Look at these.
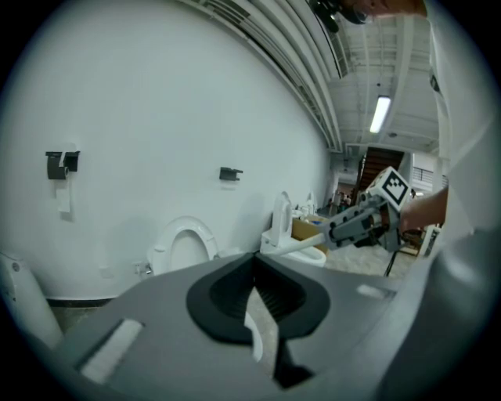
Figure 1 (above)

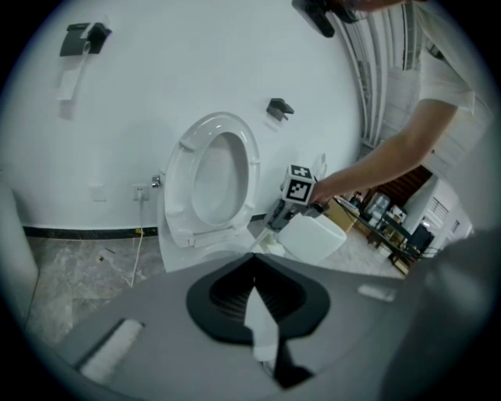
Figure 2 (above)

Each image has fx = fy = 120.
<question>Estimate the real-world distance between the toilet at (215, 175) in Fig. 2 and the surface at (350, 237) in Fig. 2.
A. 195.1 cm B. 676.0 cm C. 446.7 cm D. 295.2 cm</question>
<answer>D. 295.2 cm</answer>
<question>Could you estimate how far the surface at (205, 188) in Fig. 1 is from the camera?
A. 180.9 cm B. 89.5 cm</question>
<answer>B. 89.5 cm</answer>
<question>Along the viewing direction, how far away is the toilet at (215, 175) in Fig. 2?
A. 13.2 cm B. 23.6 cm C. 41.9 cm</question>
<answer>C. 41.9 cm</answer>
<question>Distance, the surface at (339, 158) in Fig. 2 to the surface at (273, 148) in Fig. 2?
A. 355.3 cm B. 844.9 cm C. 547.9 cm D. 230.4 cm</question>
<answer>D. 230.4 cm</answer>
